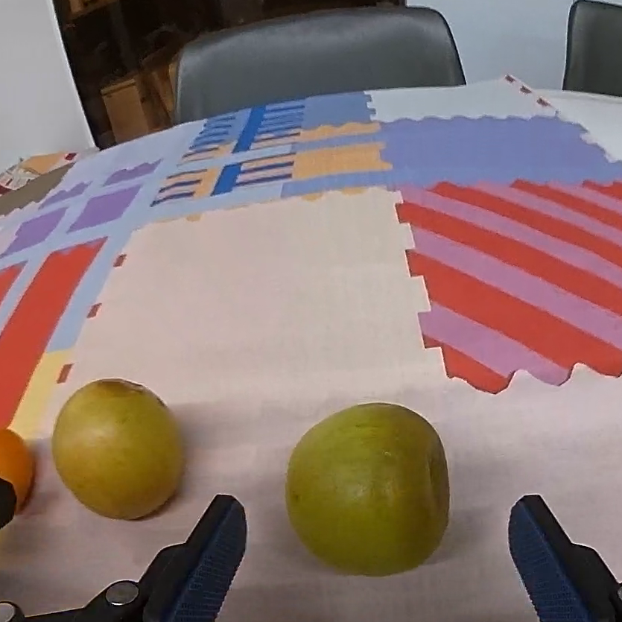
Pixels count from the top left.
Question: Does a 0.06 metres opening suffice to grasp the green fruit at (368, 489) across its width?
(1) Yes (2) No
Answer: (1) Yes

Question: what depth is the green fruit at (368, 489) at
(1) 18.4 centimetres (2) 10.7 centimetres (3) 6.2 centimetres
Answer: (2) 10.7 centimetres

